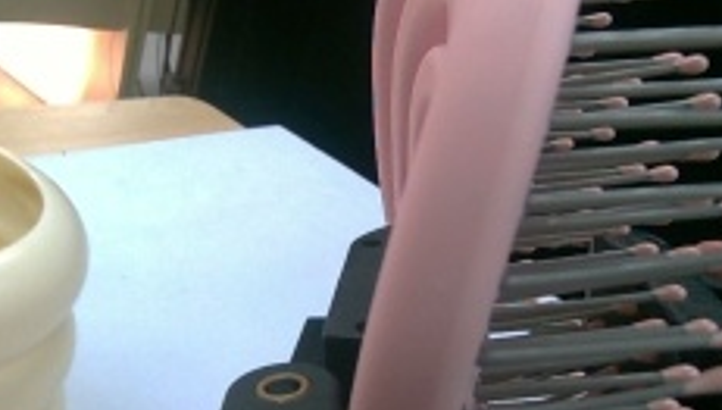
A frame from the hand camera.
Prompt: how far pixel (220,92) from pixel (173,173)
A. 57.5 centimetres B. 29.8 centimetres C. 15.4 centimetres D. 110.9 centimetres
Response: D

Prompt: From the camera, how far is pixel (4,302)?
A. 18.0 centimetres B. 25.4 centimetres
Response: A

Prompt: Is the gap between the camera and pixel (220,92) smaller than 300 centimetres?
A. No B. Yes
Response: B

